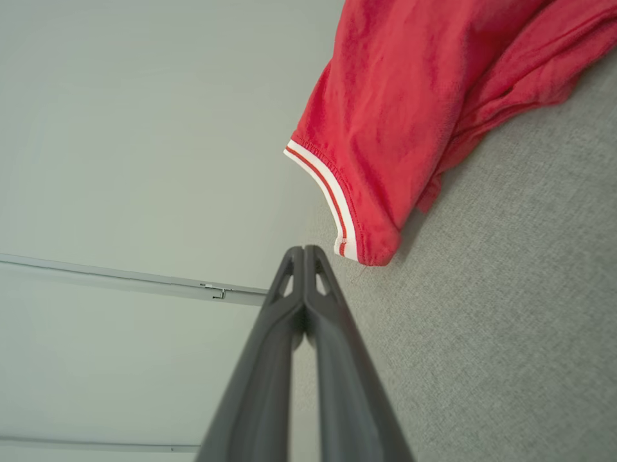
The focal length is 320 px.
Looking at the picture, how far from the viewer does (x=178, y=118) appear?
62.0 centimetres

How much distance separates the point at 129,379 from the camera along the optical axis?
0.987 meters

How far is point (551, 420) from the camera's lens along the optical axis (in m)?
0.124

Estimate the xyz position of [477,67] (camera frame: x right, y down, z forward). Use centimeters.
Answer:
(7.6, -7.4, 14.4)

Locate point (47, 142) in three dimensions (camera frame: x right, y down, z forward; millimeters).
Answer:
(-488, -167, 561)

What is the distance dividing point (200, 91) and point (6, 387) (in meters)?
1.022

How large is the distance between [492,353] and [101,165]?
0.730 metres

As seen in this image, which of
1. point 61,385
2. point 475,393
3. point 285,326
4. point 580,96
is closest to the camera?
point 285,326

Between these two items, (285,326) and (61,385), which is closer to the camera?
(285,326)

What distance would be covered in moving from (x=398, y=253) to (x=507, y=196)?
0.075 metres

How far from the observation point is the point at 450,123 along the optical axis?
0.158 metres

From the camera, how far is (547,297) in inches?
5.15

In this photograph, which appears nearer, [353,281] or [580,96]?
[580,96]

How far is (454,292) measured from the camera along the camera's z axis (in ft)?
0.555

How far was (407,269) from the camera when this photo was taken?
0.661 feet

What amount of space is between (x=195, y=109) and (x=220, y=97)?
55mm

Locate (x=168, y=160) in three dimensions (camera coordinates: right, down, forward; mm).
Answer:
(-297, -151, 662)

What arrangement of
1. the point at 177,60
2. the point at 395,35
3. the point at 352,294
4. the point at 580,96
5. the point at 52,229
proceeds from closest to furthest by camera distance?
1. the point at 580,96
2. the point at 395,35
3. the point at 352,294
4. the point at 177,60
5. the point at 52,229

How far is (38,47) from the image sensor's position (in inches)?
19.22

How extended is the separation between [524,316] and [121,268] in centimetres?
85.0

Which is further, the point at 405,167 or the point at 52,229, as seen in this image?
the point at 52,229

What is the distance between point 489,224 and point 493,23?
89mm

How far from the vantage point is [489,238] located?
0.513 feet
